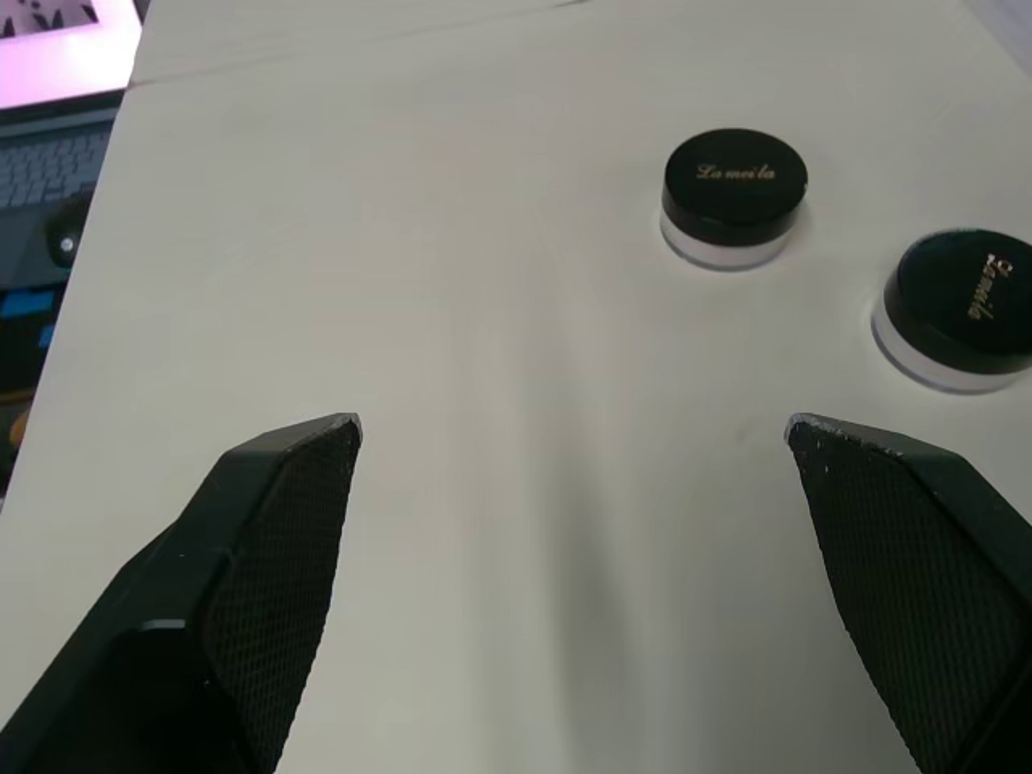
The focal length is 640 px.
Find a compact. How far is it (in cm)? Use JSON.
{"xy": [732, 181], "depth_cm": 23.1}
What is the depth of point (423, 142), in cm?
30.9
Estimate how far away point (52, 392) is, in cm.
26.3
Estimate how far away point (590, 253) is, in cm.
25.4
